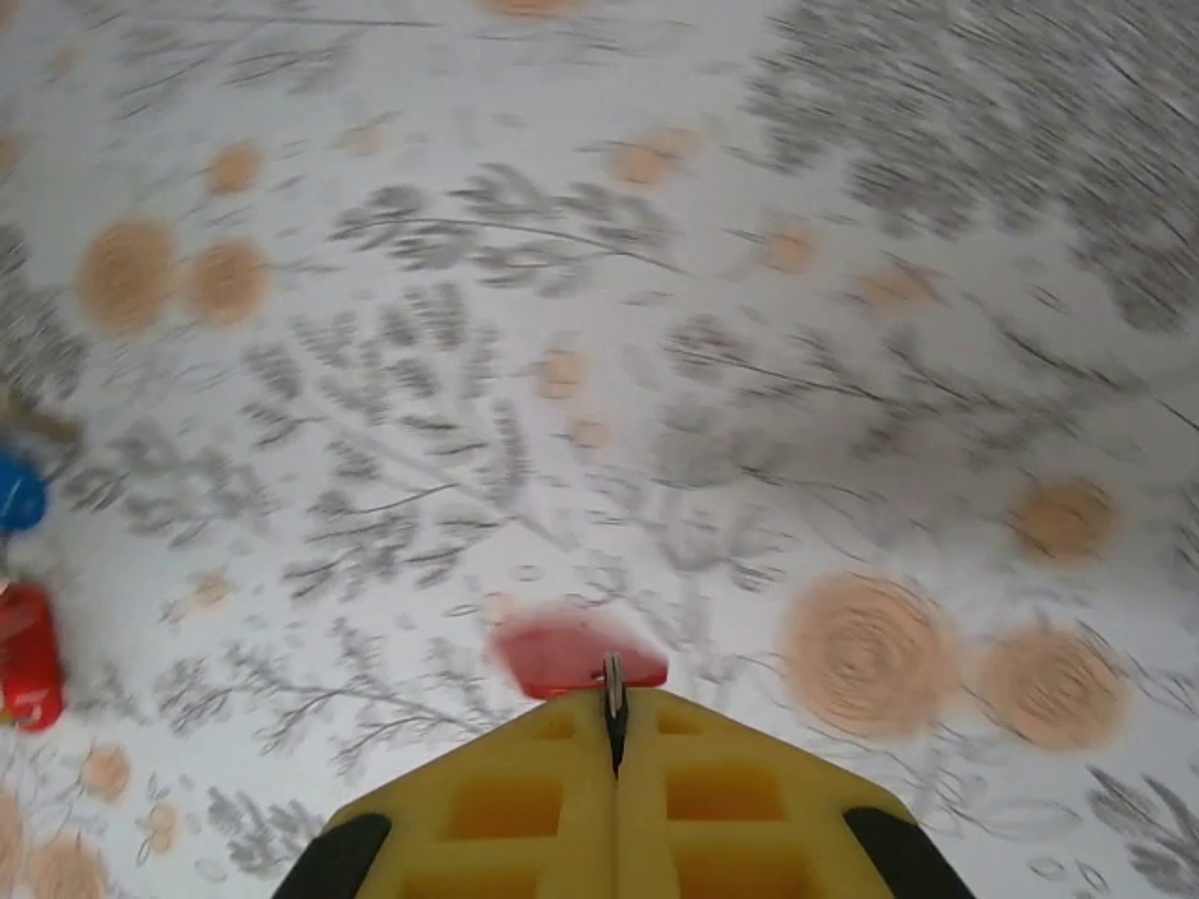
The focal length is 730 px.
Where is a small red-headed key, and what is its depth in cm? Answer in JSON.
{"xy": [577, 654], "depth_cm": 19.6}
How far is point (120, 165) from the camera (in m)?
0.251
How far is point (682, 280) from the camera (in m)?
0.197
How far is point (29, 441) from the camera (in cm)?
25.1
